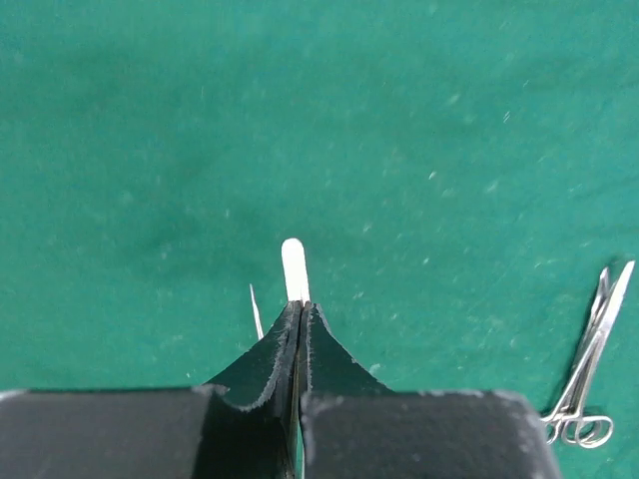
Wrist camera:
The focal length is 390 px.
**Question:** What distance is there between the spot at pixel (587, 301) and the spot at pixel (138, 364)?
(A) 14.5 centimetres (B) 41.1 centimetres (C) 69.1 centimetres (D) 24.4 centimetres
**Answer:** D

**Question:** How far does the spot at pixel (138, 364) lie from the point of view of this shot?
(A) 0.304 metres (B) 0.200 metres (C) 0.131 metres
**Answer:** B

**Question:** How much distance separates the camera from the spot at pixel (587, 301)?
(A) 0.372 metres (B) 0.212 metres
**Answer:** B

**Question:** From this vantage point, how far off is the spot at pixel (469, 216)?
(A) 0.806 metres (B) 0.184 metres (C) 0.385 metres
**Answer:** B

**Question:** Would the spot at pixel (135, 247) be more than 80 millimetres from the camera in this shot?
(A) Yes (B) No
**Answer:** A

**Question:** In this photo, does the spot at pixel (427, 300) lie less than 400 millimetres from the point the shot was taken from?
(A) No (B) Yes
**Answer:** B

